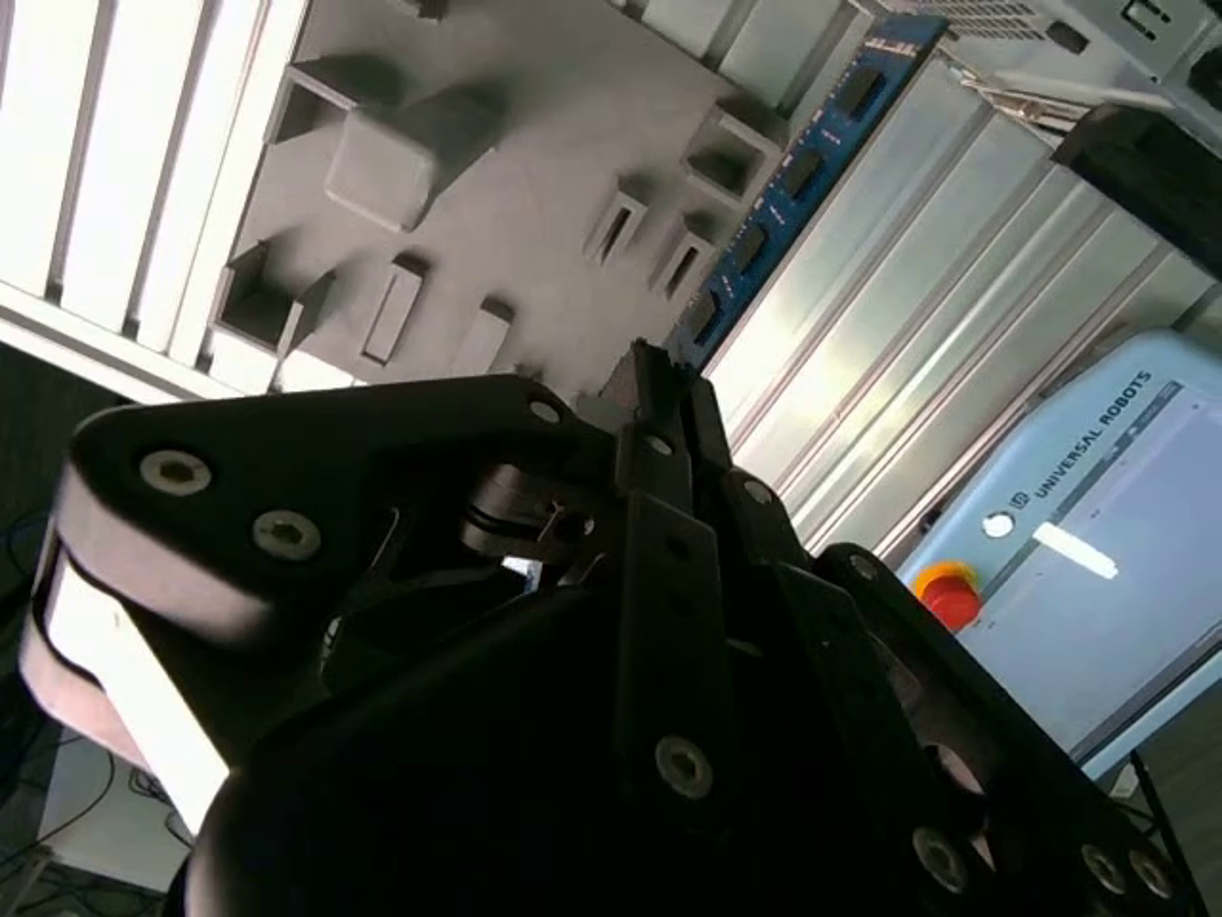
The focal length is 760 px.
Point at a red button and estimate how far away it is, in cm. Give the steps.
Location: (948, 597)
Edge pixels: (933, 580), (972, 619)
Span in pixels = sqrt((972 - 933)^2 + (619 - 580)^2) = 55 px
Actual span: about 2.9 cm
Distance from the camera = focal length * actual span / span in pixels = 760 * 2.9 / 55 = 40.1 cm
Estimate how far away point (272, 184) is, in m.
0.353
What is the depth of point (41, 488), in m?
1.437
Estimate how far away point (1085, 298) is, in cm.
37.8
